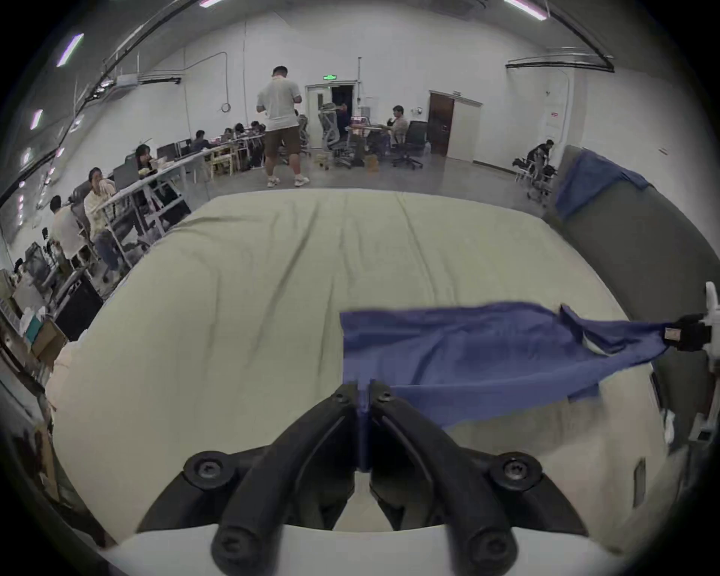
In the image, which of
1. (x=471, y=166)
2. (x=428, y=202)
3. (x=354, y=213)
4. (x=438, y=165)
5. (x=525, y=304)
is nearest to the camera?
(x=525, y=304)

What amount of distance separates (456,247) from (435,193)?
2.40 meters

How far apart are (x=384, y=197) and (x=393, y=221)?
259 mm

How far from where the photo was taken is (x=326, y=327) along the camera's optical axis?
0.39 m

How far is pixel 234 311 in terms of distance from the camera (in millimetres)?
406

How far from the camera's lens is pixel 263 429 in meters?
0.25

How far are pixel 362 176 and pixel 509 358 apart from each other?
10.792 ft

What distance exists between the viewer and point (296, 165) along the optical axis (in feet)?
7.88

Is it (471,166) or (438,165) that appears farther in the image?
(471,166)

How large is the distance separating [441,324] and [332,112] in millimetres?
3728

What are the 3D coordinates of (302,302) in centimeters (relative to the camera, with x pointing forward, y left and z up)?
(43.1, 11.9, -2.8)

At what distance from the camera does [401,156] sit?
3.77 metres

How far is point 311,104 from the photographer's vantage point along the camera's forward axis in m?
4.60

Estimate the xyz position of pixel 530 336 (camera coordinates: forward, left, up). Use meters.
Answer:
(0.351, -0.357, -0.102)

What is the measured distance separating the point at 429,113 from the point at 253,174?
5289 millimetres

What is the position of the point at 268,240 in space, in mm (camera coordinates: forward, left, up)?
(606, 280, 148)

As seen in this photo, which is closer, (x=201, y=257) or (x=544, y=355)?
(x=544, y=355)

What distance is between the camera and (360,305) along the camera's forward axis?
429mm

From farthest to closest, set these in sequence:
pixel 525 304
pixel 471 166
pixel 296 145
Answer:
pixel 471 166 → pixel 296 145 → pixel 525 304

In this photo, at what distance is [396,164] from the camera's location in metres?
3.75

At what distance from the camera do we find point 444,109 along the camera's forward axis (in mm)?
4569

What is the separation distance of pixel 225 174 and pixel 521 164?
7650mm

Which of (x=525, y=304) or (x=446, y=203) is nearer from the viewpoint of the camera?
(x=525, y=304)
